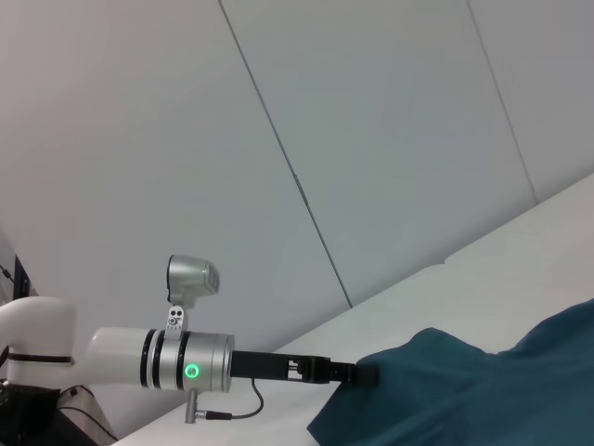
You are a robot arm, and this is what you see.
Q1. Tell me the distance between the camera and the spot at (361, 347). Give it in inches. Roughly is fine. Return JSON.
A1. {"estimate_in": 28}

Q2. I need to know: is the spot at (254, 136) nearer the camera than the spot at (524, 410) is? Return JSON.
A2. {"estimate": false}

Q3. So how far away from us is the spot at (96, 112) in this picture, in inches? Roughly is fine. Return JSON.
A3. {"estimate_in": 30}

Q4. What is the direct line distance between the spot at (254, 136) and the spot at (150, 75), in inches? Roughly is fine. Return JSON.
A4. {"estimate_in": 6}

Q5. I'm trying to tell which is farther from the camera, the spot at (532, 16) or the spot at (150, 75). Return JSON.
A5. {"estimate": "spot at (532, 16)"}

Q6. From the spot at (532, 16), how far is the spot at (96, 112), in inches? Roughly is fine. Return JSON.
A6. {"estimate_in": 27}

